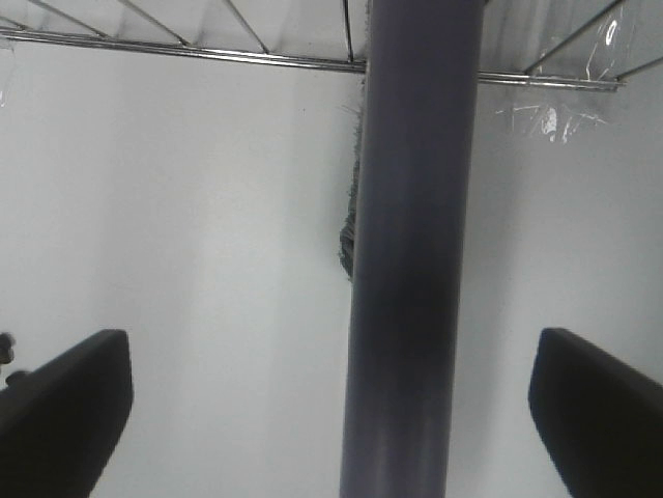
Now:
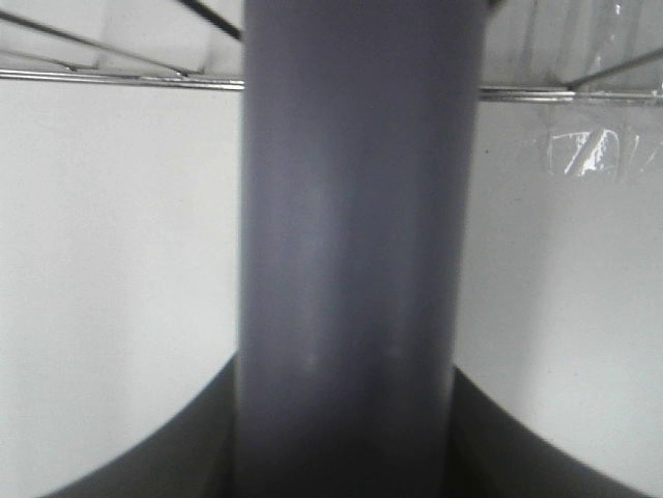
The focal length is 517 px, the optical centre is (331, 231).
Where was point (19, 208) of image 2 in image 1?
[122, 147]
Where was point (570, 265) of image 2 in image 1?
[524, 198]
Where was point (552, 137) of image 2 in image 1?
[514, 109]
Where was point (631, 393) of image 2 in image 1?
[564, 293]
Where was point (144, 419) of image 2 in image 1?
[202, 318]
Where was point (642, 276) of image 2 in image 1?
[571, 207]
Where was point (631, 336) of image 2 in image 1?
[564, 251]
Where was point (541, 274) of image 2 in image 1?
[504, 205]
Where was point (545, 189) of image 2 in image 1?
[508, 144]
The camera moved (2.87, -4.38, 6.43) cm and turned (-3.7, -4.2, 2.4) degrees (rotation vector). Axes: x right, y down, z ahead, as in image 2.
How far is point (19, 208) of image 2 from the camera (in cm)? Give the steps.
In image 1: (122, 147)
Lens distortion: small
Without the rotation = (122, 147) rotated by (3.7, 4.2, -2.4) degrees = (159, 123)
Disparity in x = 159 − 19 = 140 px
Pixels from centre = 159 − 331 = -172 px
Depth = (focal length × move right − pixels from centre × move ahead) ÷ disparity = (517 × 2.87 − (-172) × 6.43) ÷ 140 = (1483.79 − (-1105.96)) ÷ 140 = 2589.75 ÷ 140 = 18.5 cm
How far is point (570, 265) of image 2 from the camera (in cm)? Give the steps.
In image 1: (524, 198)
Lens distortion: small
Without the rotation = (524, 198) rotated by (3.7, 4.2, -2.4) degrees = (568, 154)
Disparity in y = 154 − 265 = -111 px
Pixels from centre = 154 − 231 = -77 px
Depth = (focal length × move down − pixels from centre × move ahead) ÷ disparity = (517 × (-4.38) − (-77) × 6.43) ÷ (-111) = (-2264.46 − (-495.11)) ÷ (-111) = -1769.35 ÷ (-111) = 15.9 cm
